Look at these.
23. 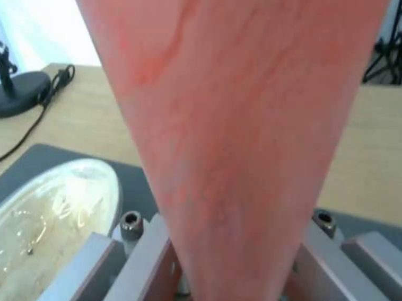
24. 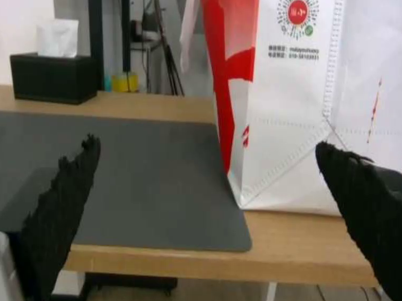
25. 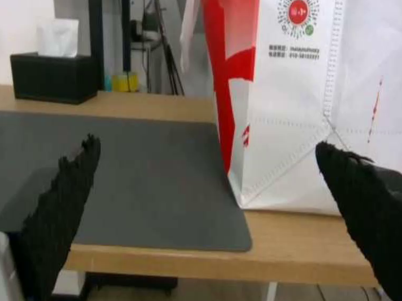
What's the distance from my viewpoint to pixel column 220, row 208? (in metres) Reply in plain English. The z-distance from the camera to pixel column 220, row 208 is 0.369 m.
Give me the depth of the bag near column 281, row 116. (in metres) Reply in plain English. The range from the camera to the bag near column 281, row 116 is 0.331 m.
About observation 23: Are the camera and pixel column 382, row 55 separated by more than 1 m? Yes
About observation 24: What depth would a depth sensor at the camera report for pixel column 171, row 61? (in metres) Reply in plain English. The z-distance from the camera to pixel column 171, row 61 is 2.902 m.
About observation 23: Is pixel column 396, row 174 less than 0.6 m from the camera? Yes
